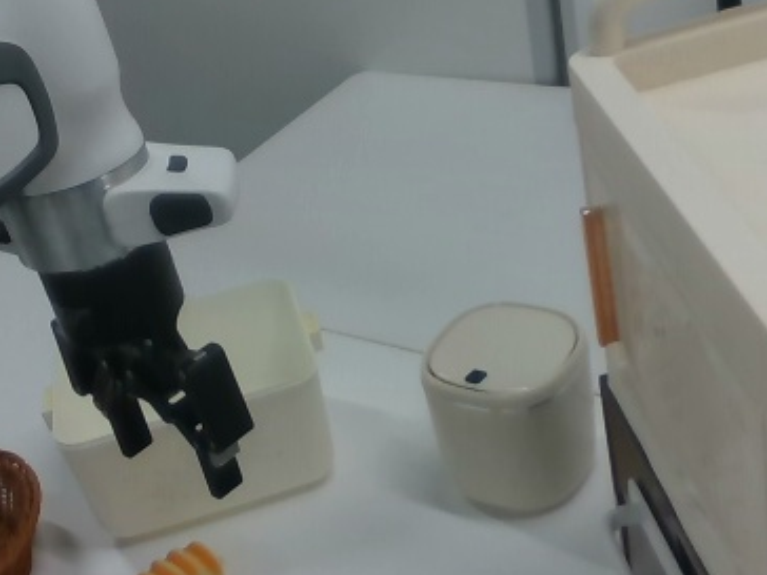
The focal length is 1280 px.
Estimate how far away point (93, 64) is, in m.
0.66
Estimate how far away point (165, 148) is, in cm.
72.2
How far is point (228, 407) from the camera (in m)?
0.74
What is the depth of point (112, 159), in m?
0.68
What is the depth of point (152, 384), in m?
0.75
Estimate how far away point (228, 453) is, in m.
0.76
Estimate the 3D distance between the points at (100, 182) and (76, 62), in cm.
6.4
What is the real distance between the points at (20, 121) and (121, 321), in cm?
14.2
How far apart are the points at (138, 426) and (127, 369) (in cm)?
9.9
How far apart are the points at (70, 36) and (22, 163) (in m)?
0.07
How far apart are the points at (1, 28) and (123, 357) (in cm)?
21.9
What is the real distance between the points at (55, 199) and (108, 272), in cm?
5.7
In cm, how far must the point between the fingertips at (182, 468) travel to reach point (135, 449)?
4.4
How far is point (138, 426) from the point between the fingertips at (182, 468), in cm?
4.7
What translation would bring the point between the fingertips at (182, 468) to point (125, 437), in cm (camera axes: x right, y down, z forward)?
-3.9, -1.8, 1.9
